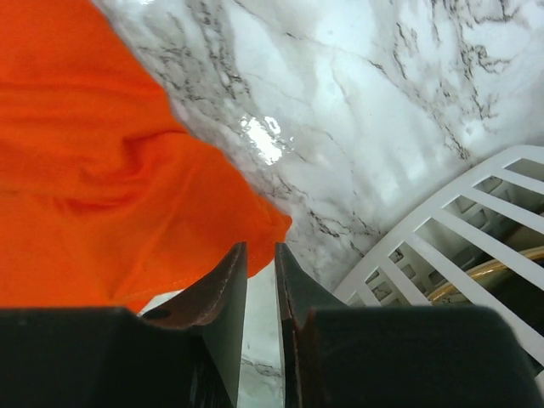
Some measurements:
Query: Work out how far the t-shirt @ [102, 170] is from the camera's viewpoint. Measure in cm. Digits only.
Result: 15.1
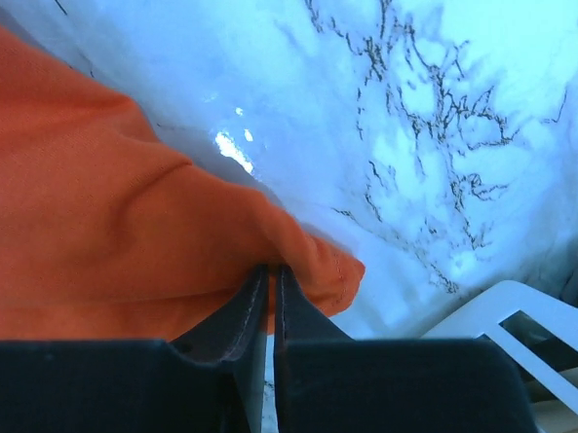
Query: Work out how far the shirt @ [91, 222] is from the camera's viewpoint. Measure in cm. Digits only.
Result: 11.6
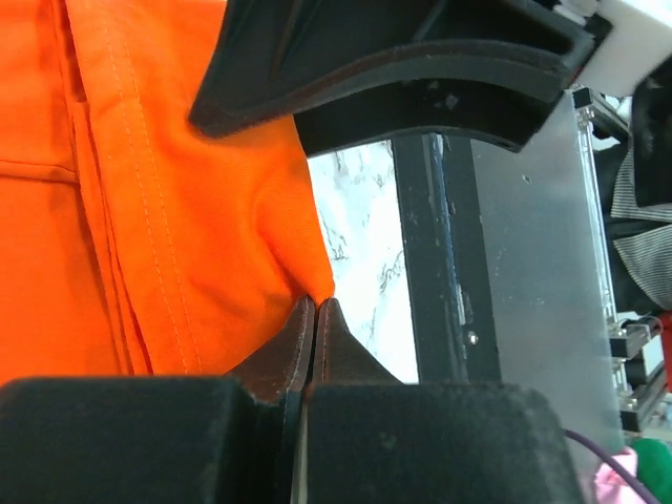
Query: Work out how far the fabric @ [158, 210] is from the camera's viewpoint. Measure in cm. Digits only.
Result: 14.7
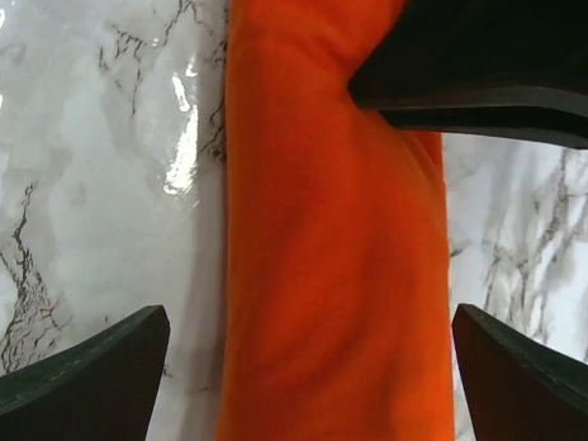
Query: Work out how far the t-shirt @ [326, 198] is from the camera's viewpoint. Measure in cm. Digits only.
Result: 16.7
